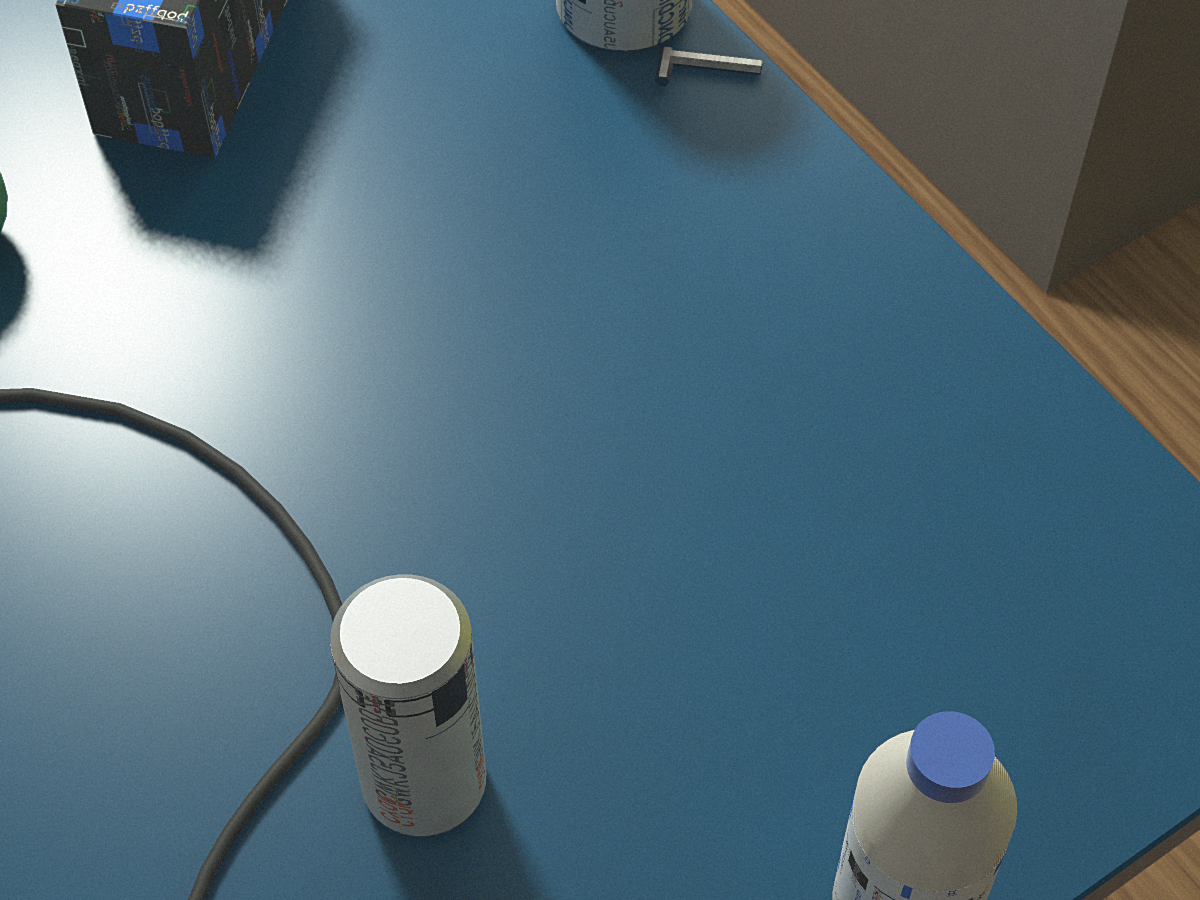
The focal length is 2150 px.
Need the closer of the hex key at x=702, y=62 and the bottle at x=928, y=816 to the camera.

Going with the bottle.

Depth reading at the can at x=411, y=702?

The camera is 798 mm from the can at x=411, y=702.

Depth to point x=598, y=37, please.

Looks like 1144 mm.

From where this photo was taken, how far away is point x=773, y=667?

Approximately 947 mm.

distance from camera to point x=125, y=1?

Roughly 1043 mm from the viewpoint.

depth of point x=186, y=63

About 1055 mm from the camera.

Along the camera's depth axis, how much farther is point x=245, y=272 than point x=449, y=670?

272 mm, approximately.

